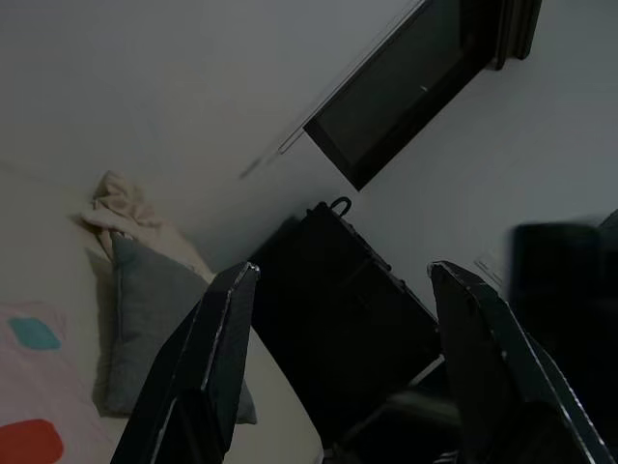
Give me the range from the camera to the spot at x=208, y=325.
8.0 cm
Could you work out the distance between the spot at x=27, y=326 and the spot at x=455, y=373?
48.8 cm
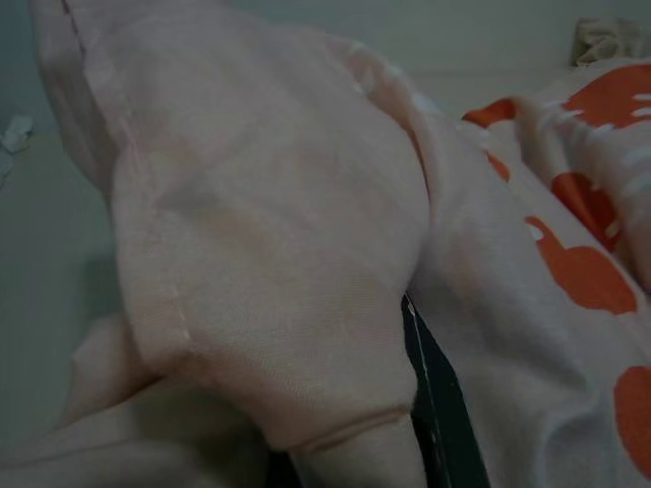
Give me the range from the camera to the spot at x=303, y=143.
8.6 cm
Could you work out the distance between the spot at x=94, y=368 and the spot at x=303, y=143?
6.4 cm
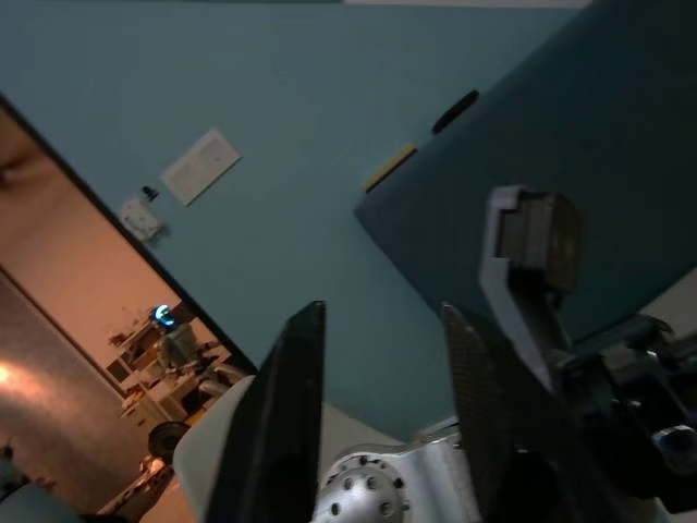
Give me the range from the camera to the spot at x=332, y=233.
96.2 cm
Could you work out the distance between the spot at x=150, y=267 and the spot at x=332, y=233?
43.2 cm
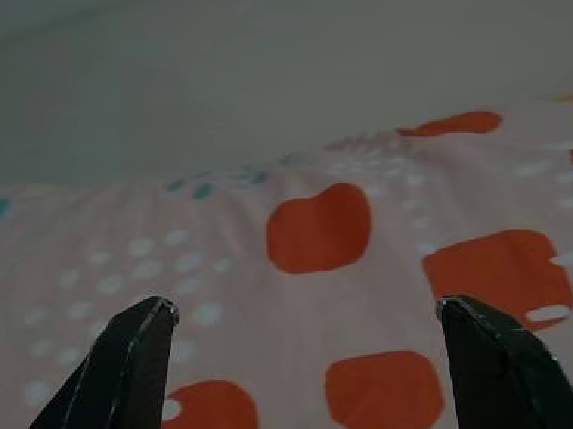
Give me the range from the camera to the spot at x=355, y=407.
25.0 cm
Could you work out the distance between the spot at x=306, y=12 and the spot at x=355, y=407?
64.3 cm
